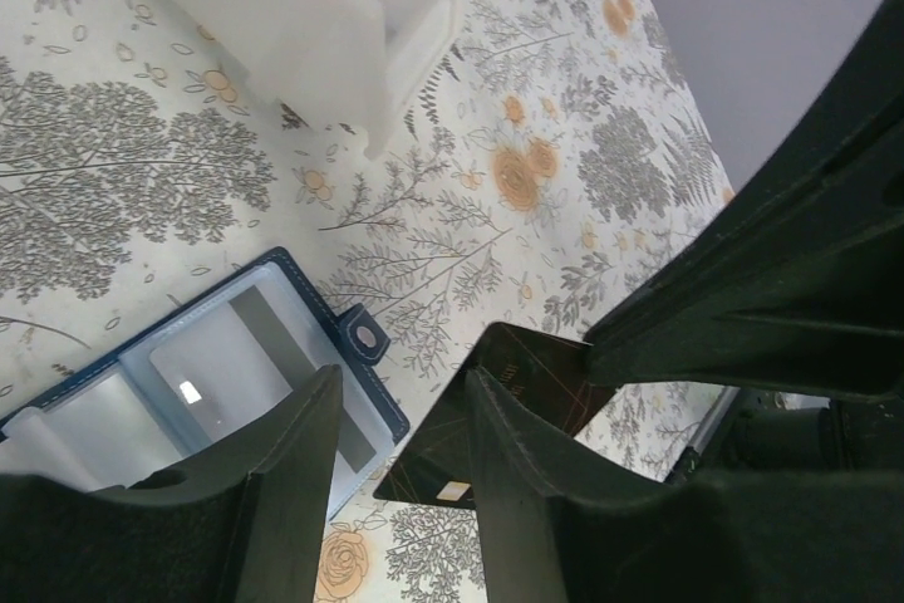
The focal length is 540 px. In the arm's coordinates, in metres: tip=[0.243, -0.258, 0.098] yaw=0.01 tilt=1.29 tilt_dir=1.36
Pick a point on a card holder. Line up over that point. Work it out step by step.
Card holder: pixel (207, 369)
Where the gripper would land: (270, 414)
Gap right in the picture ~ -0.031 m
Gap up in the picture ~ 0.011 m
Picture right, in the arm's axes = (cos(yaw), sin(yaw)) = (cos(0.01), sin(0.01)) = (1.000, 0.010)
Picture up, in the arm's axes = (-sin(yaw), cos(yaw)) = (-0.010, 1.000)
Move = gap right * picture right + gap up * picture up = -0.031 * (1.000, 0.010) + 0.011 * (-0.010, 1.000) = (-0.031, 0.011) m
Target = tip + move = (0.243, -0.258) + (-0.031, 0.011) = (0.212, -0.247) m
Distance to move = sqrt((-0.031)**2 + 0.011**2) = 0.033 m
Already lined up (within 0.02 m)? 0.033 >= 0.02, so no
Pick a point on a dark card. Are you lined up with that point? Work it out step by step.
Dark card: pixel (532, 361)
Where the gripper would land: (270, 414)
Gap right in the picture ~ 0.025 m
Gap up in the picture ~ 0.003 m
Picture right, in the arm's axes = (cos(yaw), sin(yaw)) = (cos(0.01), sin(0.01)) = (1.000, 0.010)
Picture up, in the arm's axes = (-sin(yaw), cos(yaw)) = (-0.010, 1.000)
Move = gap right * picture right + gap up * picture up = 0.025 * (1.000, 0.010) + 0.003 * (-0.010, 1.000) = (0.025, 0.003) m
Target = tip + move = (0.243, -0.258) + (0.025, 0.003) = (0.268, -0.255) m
Distance to move = sqrt(0.025**2 + 0.003**2) = 0.025 m
Lined up (within 0.02 m)? 0.025 >= 0.02, so no
